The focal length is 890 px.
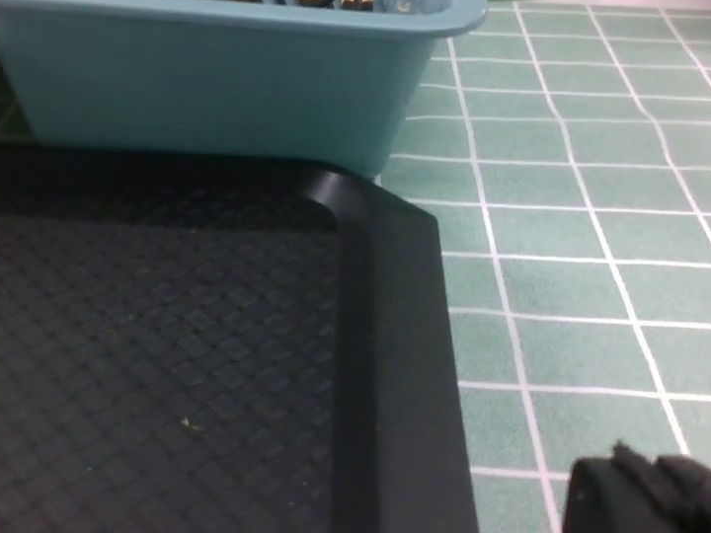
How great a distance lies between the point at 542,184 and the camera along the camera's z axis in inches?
17.20

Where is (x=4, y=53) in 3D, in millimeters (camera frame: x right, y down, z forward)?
(-147, -89, 373)

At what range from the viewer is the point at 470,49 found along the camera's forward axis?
0.560m

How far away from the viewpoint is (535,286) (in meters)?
0.370

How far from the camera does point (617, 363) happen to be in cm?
33.6

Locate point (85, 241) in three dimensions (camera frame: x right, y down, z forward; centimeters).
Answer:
(-11.3, -1.1, 36.8)

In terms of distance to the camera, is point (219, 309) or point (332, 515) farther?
point (219, 309)

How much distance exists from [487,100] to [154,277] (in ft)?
0.782

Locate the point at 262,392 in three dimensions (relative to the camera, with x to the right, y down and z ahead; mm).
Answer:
(-32, 43, 305)

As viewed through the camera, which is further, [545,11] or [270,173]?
[545,11]

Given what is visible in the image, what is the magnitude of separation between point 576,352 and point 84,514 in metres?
0.185

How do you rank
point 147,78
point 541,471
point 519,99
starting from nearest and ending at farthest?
point 541,471 → point 147,78 → point 519,99

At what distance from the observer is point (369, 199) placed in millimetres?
359

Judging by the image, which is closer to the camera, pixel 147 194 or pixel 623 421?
pixel 623 421

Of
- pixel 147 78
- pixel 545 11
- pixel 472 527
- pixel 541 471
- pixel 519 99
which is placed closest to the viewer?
pixel 472 527

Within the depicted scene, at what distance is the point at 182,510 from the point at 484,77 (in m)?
0.348

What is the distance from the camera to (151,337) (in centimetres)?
32.4

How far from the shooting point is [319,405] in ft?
0.988

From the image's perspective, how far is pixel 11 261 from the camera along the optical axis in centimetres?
35.4

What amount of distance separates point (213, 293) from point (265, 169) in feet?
0.270

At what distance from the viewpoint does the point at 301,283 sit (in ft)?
1.164

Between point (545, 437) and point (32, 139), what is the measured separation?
291 mm

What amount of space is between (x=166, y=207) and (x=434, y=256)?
0.134m
